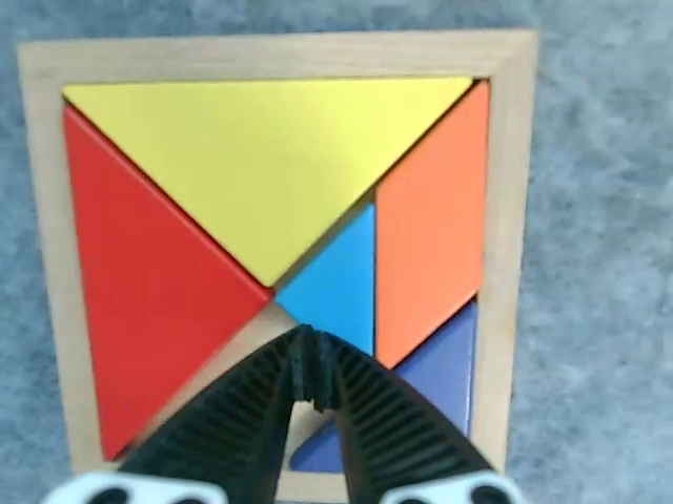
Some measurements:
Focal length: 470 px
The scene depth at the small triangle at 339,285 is 118 millimeters.
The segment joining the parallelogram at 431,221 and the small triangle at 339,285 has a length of 28 millimeters.
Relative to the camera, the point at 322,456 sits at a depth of 129 millimeters.
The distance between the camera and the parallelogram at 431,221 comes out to 115 millimeters.
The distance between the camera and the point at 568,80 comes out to 112 millimeters.
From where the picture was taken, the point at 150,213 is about 117 millimeters away.
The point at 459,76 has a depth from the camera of 108 millimeters.
